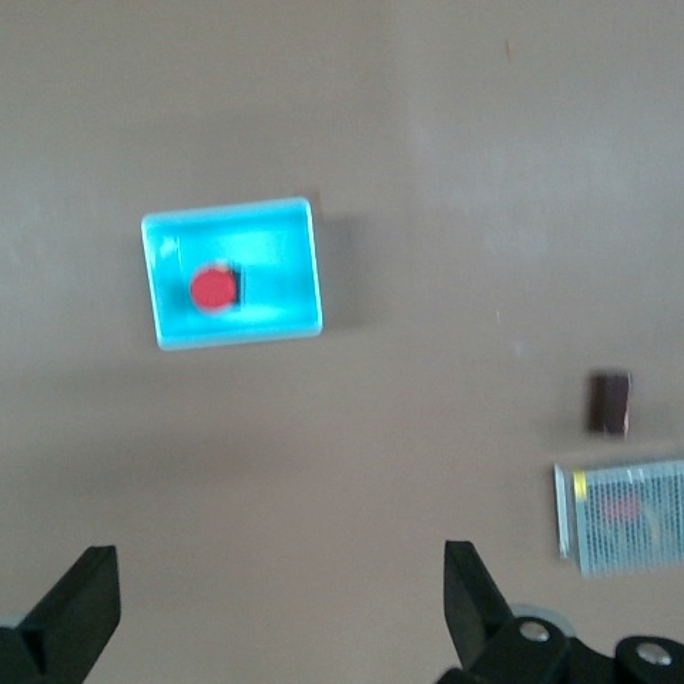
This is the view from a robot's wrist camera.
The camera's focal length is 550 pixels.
How far should I advance the hand so its fingertips are level with the red button?
Answer: 0.309 m
lateral delta fingertips to the red button
Answer: 0.077 m to the left
Gripper-frame vertical error to the red button?
Answer: 0.089 m up
